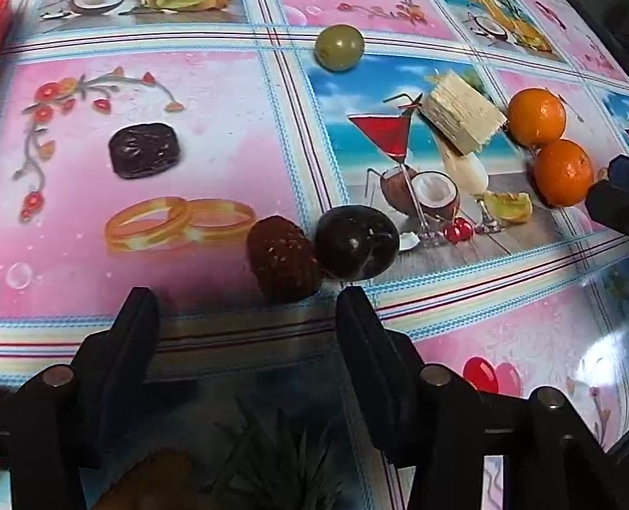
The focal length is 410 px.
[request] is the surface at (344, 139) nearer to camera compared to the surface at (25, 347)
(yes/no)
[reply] no
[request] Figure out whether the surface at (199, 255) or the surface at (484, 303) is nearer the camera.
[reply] surface at (199, 255)
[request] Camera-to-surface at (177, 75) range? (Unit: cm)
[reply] 16.6
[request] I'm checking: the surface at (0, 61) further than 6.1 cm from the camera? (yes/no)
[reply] yes
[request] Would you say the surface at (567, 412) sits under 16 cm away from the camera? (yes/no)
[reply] yes
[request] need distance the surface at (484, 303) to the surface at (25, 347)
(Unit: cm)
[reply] 17.2
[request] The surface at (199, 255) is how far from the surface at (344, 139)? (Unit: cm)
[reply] 8.4
